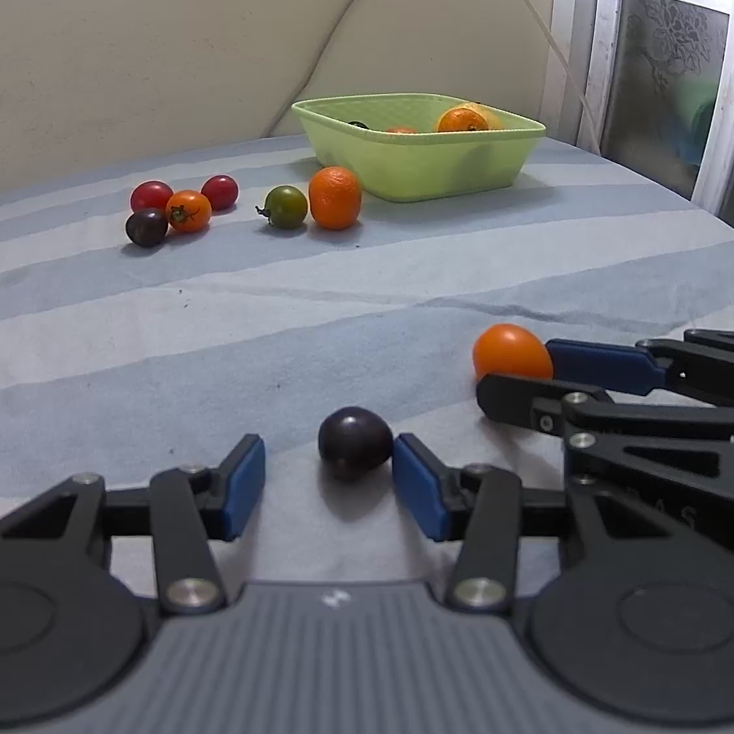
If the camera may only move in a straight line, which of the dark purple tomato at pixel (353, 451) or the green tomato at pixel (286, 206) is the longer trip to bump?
the green tomato
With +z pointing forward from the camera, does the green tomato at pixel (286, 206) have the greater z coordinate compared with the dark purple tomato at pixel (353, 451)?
yes
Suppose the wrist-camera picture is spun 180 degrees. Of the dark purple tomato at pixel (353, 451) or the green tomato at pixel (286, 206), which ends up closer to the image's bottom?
the green tomato
